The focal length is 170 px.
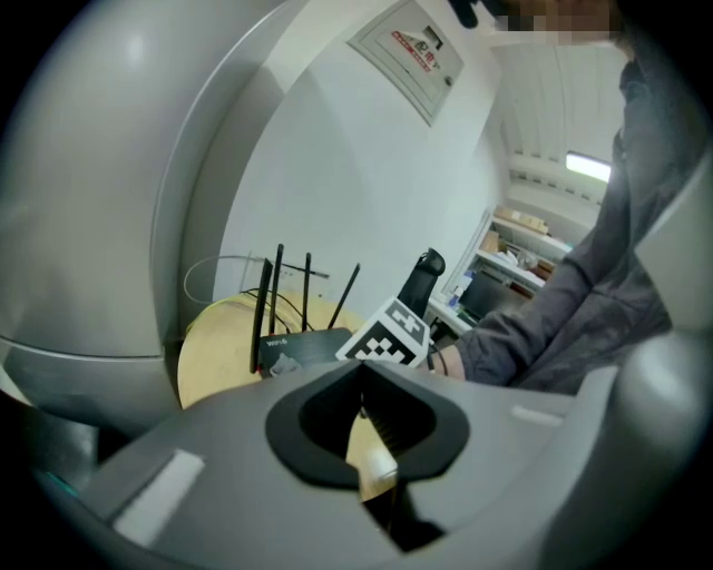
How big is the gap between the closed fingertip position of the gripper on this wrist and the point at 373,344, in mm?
42

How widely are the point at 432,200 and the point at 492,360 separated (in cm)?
80.4

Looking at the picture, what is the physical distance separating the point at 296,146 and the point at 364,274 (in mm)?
547

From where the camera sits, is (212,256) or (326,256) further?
(326,256)

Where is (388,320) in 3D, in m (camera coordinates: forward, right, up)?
(0.152, 0.027, -0.034)

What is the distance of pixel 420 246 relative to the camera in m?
0.858

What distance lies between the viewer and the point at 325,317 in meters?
0.539

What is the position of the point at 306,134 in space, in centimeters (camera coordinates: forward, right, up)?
(37.9, -15.1, 43.2)

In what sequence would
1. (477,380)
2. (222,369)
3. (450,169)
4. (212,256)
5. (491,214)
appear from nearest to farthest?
(477,380) → (222,369) → (212,256) → (450,169) → (491,214)

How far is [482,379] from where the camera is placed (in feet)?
0.486

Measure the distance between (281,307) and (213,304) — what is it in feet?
0.610

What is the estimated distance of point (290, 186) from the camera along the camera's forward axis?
43.7 cm

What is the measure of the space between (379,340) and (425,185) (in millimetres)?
780

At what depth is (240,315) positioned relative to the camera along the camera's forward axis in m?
0.350

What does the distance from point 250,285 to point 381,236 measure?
541 mm

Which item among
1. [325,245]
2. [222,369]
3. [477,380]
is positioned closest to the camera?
[477,380]

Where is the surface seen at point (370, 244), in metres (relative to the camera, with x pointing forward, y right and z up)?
(0.687, 0.047, 0.163)

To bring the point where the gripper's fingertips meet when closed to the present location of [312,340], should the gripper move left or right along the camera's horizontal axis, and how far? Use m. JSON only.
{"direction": "left", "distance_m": 0.110}

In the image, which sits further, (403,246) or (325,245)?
(403,246)

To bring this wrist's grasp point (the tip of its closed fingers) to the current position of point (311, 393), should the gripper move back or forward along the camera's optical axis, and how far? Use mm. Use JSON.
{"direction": "back", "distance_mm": 45}

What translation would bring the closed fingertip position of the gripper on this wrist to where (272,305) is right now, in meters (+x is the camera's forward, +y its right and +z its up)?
(0.177, -0.167, 0.012)

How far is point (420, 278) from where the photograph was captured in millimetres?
1212

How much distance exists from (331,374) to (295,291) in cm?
55.3

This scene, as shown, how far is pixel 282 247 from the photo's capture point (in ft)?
0.812

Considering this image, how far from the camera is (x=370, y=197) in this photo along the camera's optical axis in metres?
0.583

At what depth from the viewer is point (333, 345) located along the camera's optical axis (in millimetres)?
364

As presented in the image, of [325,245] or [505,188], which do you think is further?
[505,188]
